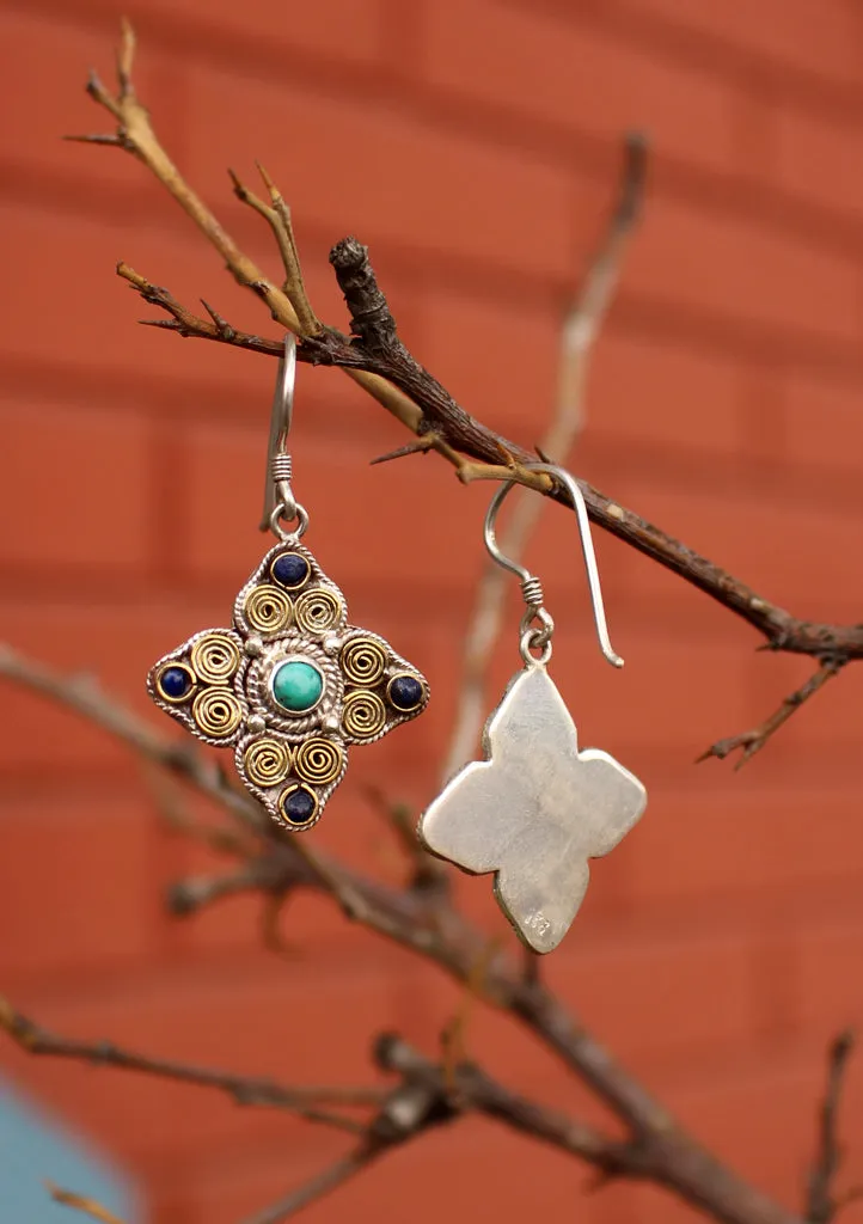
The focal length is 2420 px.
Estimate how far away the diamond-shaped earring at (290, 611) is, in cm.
21.8
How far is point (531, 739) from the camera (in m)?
0.21
